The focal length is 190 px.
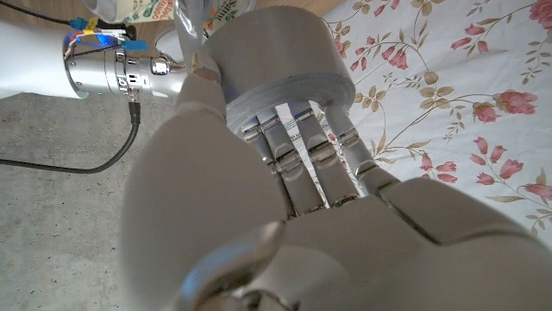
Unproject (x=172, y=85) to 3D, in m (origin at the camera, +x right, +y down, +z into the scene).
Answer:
(-0.139, -0.095, 0.268)

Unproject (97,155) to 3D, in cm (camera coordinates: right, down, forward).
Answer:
(-57.7, -1.3, 63.8)

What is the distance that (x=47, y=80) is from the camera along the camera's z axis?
22.6 cm

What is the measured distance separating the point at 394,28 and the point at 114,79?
49.4cm

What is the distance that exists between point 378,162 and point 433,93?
0.488ft

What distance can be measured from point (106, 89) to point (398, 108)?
0.494 metres

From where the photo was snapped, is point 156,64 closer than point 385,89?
Yes

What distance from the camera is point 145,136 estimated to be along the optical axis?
0.743 m

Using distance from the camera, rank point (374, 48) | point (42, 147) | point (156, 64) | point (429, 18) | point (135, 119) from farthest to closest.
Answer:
1. point (42, 147)
2. point (374, 48)
3. point (429, 18)
4. point (135, 119)
5. point (156, 64)

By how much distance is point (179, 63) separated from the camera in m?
0.260

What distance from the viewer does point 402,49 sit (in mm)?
377

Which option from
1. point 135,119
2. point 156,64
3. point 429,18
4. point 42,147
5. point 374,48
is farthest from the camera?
point 42,147

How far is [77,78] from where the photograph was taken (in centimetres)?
23.6

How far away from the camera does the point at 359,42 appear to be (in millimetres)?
437

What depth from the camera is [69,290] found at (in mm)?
575

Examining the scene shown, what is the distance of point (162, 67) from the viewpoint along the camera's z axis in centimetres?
25.6

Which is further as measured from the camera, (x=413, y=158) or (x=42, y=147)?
(x=42, y=147)

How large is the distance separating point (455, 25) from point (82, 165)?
3.216 feet

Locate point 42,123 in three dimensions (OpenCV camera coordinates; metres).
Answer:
(-0.663, -0.096, 0.556)

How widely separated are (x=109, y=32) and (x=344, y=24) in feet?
1.517

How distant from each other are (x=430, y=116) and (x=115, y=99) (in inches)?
35.85

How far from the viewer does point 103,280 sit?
631 mm
